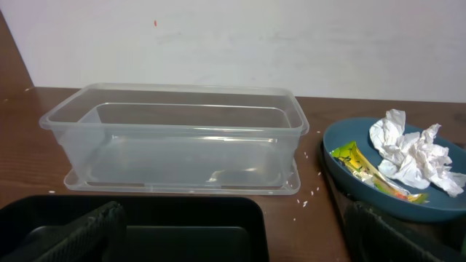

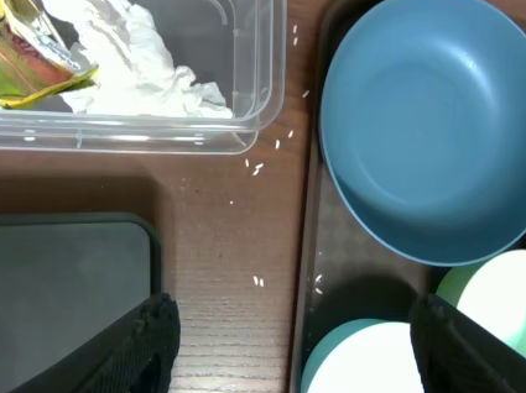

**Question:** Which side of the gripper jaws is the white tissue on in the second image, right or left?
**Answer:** left

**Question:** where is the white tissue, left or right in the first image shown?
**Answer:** right

